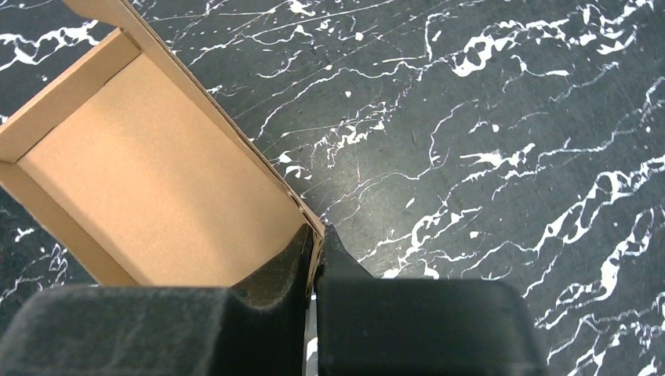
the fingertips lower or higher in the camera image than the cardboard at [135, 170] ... Lower.
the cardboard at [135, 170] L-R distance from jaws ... Left: 144 millimetres.
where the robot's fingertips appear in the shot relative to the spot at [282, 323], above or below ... Above.
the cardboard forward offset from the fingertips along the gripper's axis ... 100 millimetres.
